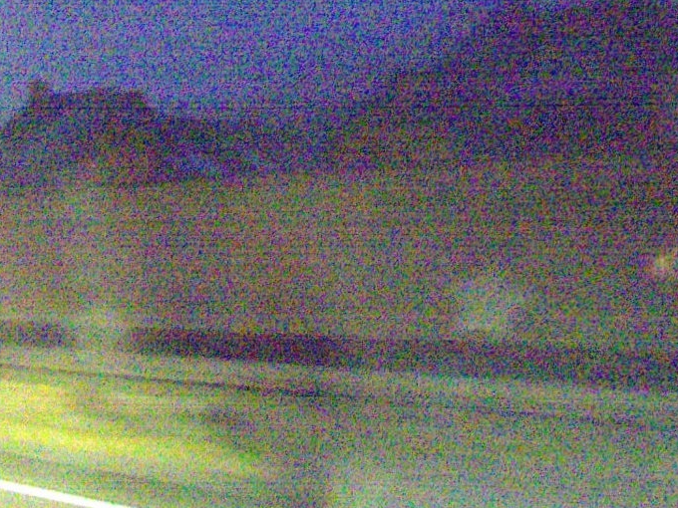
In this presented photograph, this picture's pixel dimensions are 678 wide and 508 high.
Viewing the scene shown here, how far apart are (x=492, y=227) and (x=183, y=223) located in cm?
273

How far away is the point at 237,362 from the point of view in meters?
6.81

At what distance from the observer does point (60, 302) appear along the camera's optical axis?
9213 mm

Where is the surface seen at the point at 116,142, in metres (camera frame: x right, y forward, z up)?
(-12.61, 55.18, 6.14)

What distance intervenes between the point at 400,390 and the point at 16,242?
4.96 m

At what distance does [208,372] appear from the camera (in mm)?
6912

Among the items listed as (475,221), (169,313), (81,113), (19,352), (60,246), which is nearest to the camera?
(475,221)

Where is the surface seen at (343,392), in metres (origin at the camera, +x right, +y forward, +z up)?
(0.01, 6.49, -0.87)

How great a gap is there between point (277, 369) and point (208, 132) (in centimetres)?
6890

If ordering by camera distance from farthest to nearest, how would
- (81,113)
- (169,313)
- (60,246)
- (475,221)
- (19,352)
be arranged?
1. (81,113)
2. (60,246)
3. (169,313)
4. (19,352)
5. (475,221)

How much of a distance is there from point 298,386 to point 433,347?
1.15 metres

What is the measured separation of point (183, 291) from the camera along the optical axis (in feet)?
27.7

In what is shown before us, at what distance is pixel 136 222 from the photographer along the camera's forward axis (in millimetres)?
8645

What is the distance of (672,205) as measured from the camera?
650cm

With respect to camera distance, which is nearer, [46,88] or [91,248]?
[91,248]

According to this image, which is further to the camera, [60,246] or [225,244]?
[60,246]

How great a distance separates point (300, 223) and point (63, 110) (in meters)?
52.1

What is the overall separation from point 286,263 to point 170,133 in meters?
63.6

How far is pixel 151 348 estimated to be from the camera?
8.59 m

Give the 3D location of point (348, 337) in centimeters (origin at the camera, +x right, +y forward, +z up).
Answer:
(5, 762, -61)

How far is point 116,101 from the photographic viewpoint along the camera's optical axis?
5561cm

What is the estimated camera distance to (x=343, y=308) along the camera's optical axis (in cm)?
764

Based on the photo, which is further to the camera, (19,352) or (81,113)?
(81,113)
